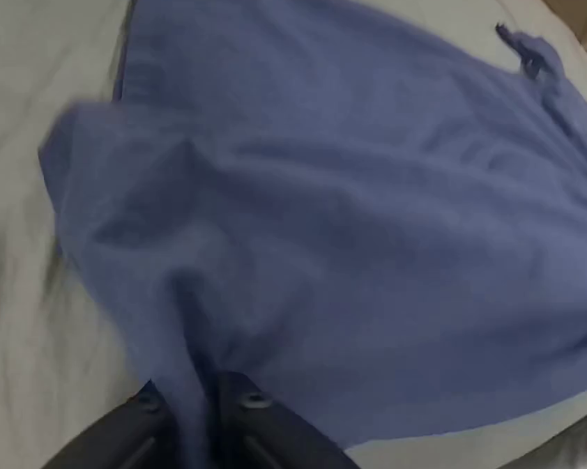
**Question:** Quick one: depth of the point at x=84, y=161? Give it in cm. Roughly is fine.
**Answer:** 15 cm

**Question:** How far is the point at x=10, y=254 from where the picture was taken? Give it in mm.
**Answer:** 127 mm

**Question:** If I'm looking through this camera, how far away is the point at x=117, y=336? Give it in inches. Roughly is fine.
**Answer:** 5 in

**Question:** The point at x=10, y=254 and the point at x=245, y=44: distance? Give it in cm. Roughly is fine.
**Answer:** 18 cm

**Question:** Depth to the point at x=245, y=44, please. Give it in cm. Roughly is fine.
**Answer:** 22 cm

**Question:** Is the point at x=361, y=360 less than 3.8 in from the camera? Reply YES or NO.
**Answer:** NO

